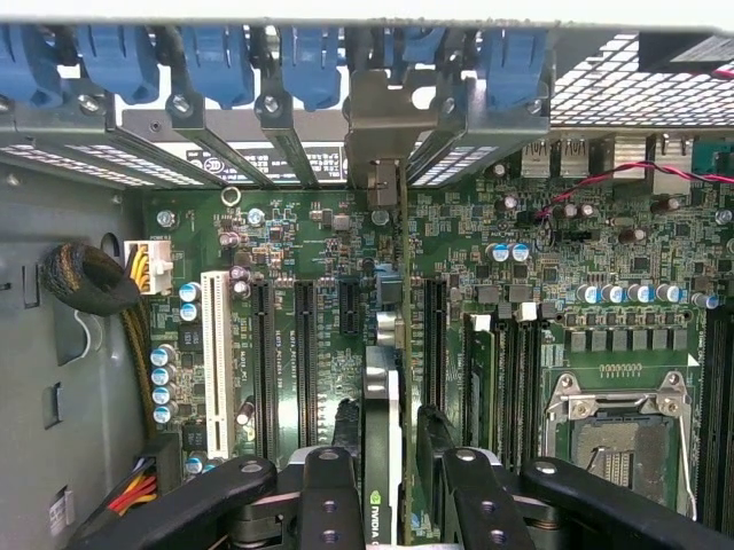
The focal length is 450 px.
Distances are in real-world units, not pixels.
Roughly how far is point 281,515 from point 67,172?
0.13 m

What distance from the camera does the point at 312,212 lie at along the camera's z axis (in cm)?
21.3

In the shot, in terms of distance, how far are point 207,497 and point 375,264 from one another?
0.14 metres

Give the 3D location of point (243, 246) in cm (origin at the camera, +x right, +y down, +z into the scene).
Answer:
(-5.7, -1.6, 21.2)

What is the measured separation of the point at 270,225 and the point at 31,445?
0.401ft

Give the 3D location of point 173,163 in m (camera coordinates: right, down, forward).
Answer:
(-0.064, -0.039, 0.149)

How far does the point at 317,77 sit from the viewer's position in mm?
92

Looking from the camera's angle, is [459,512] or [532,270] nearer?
[459,512]

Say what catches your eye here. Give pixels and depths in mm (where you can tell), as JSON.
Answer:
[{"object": "gpu", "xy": [385, 435]}, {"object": "green motherboard", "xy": [549, 334], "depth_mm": 222}]

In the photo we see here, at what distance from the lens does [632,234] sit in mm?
213

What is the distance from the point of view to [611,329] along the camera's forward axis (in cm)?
22.2

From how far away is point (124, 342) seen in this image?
0.20m

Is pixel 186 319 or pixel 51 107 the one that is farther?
pixel 186 319

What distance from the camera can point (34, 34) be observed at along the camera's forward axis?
89 mm

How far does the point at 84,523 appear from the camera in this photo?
166 millimetres

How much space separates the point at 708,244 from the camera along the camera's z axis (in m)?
0.22

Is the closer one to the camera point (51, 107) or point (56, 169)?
point (51, 107)

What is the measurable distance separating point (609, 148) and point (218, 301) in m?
0.18
